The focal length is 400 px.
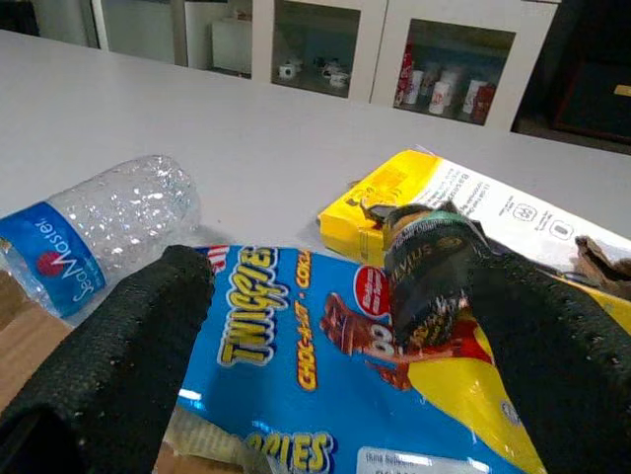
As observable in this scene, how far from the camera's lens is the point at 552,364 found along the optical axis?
0.07 meters

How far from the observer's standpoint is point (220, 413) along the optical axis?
112 mm

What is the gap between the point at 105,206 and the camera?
191 millimetres

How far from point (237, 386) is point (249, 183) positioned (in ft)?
0.77

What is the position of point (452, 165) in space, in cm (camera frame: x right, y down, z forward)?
(10.0, -4.8, 29.2)

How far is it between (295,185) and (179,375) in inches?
10.51

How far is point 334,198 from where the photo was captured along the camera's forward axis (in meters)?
0.32

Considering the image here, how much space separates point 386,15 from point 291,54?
287 mm

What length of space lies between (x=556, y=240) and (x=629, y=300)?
0.08m

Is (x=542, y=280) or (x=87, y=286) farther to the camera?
(x=87, y=286)

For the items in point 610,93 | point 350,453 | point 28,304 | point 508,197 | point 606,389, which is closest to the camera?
point 606,389

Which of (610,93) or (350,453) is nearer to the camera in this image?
(350,453)

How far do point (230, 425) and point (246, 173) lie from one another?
26.5 centimetres

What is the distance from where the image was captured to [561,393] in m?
0.07

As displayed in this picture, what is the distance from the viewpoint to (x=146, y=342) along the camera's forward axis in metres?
0.07

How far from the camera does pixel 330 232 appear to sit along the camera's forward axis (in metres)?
0.25

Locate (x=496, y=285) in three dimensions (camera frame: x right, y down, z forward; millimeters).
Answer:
(41, 12, 90)

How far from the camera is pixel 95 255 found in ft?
0.59

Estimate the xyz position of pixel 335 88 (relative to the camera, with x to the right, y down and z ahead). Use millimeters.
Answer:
(58, -405, 1129)

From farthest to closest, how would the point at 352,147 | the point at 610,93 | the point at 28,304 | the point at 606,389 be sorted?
1. the point at 610,93
2. the point at 352,147
3. the point at 28,304
4. the point at 606,389

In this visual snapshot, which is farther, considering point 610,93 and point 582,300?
point 610,93

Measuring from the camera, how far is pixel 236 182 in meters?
0.33

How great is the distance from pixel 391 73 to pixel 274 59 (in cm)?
33.8
